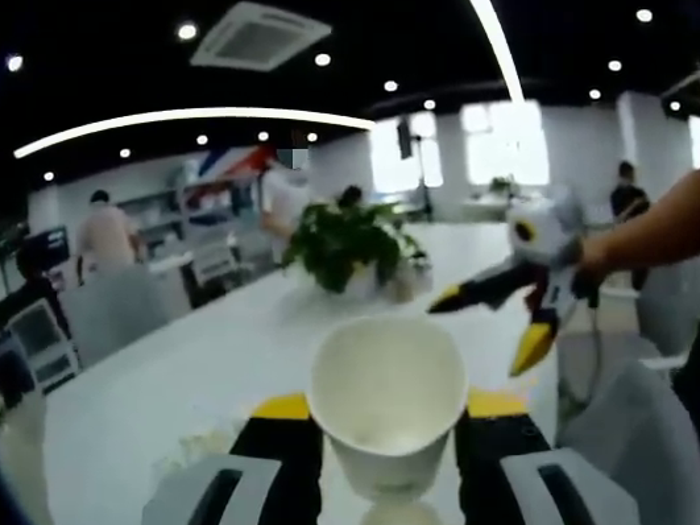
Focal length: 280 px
(1) Measure how far the spot at pixel (401, 412) and the upright white paper cup near (388, 396) are from each other. I need it in centimetres.
Solution: 1.1
(2) For my depth test, please say which of the upright white paper cup near (388, 396) and the white table near (168, 391) is the farther object.
Solution: white table
(3) If I'm looking through this camera, how far away is the spot at pixel (241, 197) in centimetres?
Solution: 519.9
